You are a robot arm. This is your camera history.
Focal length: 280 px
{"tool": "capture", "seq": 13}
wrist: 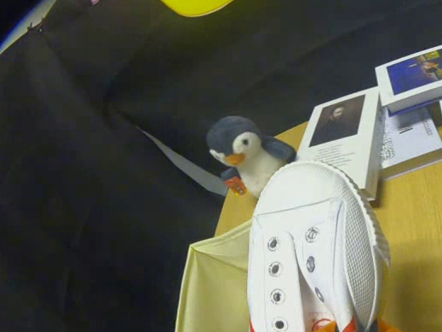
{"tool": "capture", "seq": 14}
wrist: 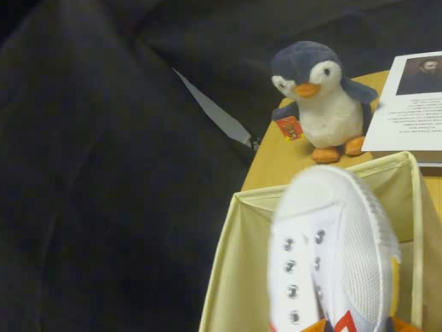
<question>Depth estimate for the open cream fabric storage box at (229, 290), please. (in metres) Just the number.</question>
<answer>0.278</answer>
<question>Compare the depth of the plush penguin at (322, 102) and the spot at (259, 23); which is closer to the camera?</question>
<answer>plush penguin at (322, 102)</answer>
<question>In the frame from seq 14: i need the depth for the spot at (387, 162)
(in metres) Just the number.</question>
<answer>0.184</answer>
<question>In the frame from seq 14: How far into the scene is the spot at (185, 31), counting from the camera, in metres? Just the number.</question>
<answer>0.808</answer>
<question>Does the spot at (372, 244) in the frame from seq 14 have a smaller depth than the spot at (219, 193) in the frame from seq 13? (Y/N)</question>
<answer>Y.</answer>
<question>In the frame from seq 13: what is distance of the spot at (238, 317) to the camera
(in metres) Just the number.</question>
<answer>0.424</answer>
